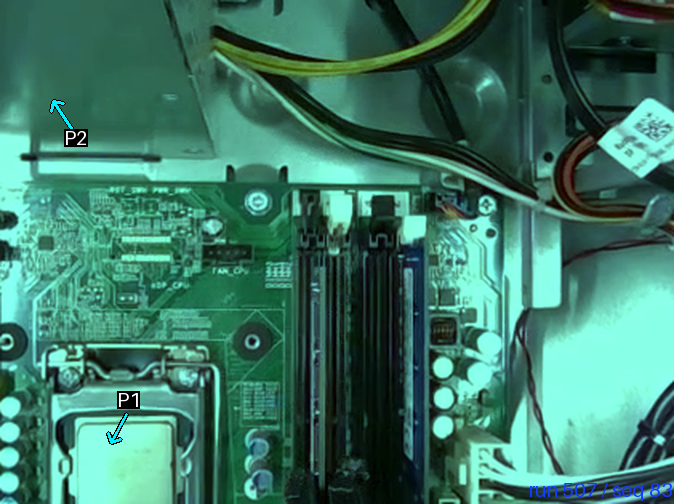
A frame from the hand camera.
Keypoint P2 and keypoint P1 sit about 10 cm from each other.
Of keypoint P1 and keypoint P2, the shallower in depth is keypoint P2.
